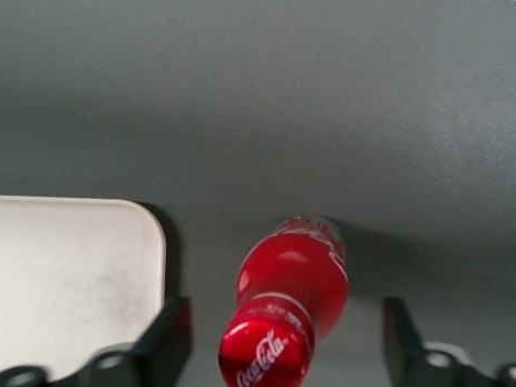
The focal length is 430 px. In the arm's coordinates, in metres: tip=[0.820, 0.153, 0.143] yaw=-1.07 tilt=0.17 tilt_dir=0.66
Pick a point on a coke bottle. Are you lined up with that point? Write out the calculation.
Coke bottle: at (286, 316)
Spot straight below the gripper: (280, 313)
Error right in the image: about 0.004 m
Error up in the image: about 0.006 m
Image right, in the arm's axes = (cos(yaw), sin(yaw)) = (cos(-1.07), sin(-1.07)) = (0.480, -0.877)
Image up, in the arm's axes = (-sin(yaw), cos(yaw)) = (0.877, 0.480)
Move = error right * image right + error up * image up = 0.004 * (0.480, -0.877) + 0.006 * (0.877, 0.480) = (0.007, -0.001) m
New position = tip + move = (0.820, 0.153) + (0.007, -0.001) = (0.827, 0.152) m
Distance to move = sqrt(0.007^2 + (-0.001)^2) = 0.007 m
Lined up (within 0.02 m)? 0.007 < 0.02, so yes
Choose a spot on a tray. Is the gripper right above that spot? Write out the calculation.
Tray: at (51, 288)
Spot straight below the gripper: (280, 313)
Error right in the image: about -0.181 m
Error up in the image: about -0.025 m, after correcting for the viewing angle (in raw pixels, the point is above the landing spot)
Image right, in the arm's axes = (cos(yaw), sin(yaw)) = (cos(-1.07), sin(-1.07)) = (0.480, -0.877)
Image up, in the arm's axes = (-sin(yaw), cos(yaw)) = (0.877, 0.480)
Move = error right * image right + error up * image up = -0.181 * (0.480, -0.877) + (-0.025) * (0.877, 0.480) = (-0.109, 0.147) m
New position = tip + move = (0.820, 0.153) + (-0.109, 0.147) = (0.711, 0.300) m
Distance to move = sqrt((-0.109)^2 + 0.147^2) = 0.183 m
Lined up (within 0.02 m)? 0.183 >= 0.02, so no
